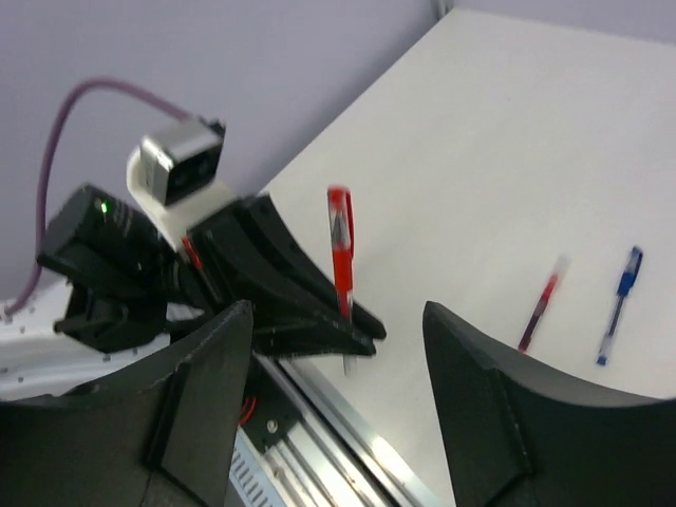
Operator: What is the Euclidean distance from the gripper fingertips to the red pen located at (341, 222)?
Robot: 7.2 centimetres from the fingertips.
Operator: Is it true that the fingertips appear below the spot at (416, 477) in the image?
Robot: No.
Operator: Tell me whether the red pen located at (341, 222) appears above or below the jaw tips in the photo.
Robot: In the photo, the red pen located at (341, 222) is above the jaw tips.
